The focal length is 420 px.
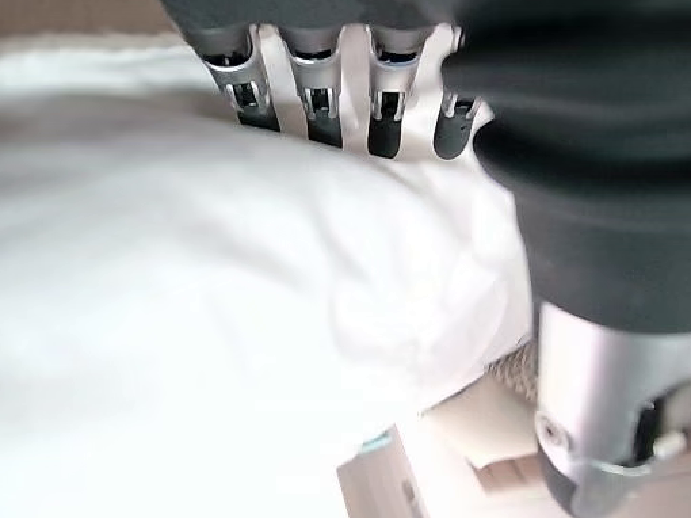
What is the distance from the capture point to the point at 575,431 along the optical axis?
0.101 metres

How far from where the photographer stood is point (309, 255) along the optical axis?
14.7 cm

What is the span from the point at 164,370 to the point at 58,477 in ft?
0.122

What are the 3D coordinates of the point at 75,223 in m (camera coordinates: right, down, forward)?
(-0.077, -0.010, 0.118)

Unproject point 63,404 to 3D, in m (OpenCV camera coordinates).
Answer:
(-0.076, 0.039, 0.111)

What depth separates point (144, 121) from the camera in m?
0.137

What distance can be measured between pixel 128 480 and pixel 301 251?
8.6 cm

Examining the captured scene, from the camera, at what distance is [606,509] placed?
114 mm

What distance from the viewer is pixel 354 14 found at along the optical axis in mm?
81

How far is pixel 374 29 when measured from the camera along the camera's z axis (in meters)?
0.124

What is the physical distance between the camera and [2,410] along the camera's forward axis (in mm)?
105

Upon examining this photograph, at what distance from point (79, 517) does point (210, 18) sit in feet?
0.446

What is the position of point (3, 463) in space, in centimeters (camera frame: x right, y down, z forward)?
(-8.8, 5.2, 10.5)

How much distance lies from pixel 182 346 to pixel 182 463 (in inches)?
1.50

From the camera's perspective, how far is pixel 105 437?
4.58 inches

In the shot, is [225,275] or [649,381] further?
[225,275]

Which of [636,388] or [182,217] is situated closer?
[636,388]

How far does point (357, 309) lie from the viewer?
0.158 m

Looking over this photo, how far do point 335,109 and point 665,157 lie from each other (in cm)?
11.2

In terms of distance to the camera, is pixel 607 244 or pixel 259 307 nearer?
pixel 607 244

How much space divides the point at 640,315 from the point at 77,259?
0.436ft
